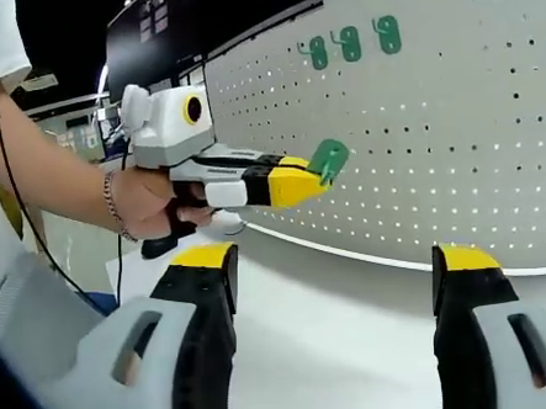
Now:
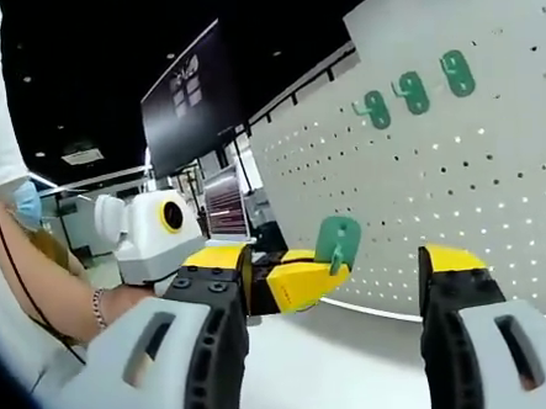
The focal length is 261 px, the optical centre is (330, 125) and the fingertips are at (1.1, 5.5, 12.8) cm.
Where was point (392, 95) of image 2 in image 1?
[330, 41]
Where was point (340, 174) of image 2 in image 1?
[279, 105]
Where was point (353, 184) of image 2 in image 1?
[288, 115]
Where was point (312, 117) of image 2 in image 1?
[264, 52]
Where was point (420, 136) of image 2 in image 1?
[350, 81]
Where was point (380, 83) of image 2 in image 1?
[324, 30]
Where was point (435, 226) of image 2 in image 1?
[362, 176]
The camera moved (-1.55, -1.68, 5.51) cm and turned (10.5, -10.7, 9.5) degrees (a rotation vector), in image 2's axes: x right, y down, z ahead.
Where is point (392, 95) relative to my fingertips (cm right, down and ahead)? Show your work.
In image 1: (330, 41)
Lens distortion: too large to triangulate
Depth ≈ 27.7 cm
Right of the camera = (x - centre x) × depth / focal length = (392 - 330) × 27.7 / 261 = 6.6 cm
Down from the camera = (y - centre y) × depth / focal length = (95 - 125) × 27.7 / 261 = -3.2 cm
Offset = (right, down, depth) - fingertips = (6.6, -3.2, 27.7) - (1.1, 5.5, 12.8) = (5.5, -8.7, 14.9) cm
Is that point where the fingertips would close? no
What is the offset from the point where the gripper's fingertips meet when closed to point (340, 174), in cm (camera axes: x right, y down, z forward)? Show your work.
In image 1: (279, 105)
Lens distortion: small
Without the rotation = (279, 105) rotated by (-10.5, 10.7, -9.5) degrees = (330, 157)
Disparity in y = 157 - 174 = -17 px
Pixels from centre = 157 - 125 = 32 px
Depth = (focal length × move down - pixels from centre × move ahead) / disparity = (261 × (-1.68) - 32 × 5.51) / (-17) = (-438.48 - 176.32) / (-17) = -614.8 / (-17) = 36.2 cm
Right of the camera ≈ 1.5 cm
Down from the camera ≈ 6.9 cm
Offset = (right, down, depth) - fingertips = (1.5, 6.9, 36.2) - (1.1, 5.5, 12.8) = (0.4, 1.4, 23.4) cm
Is that point where the fingertips would close? no
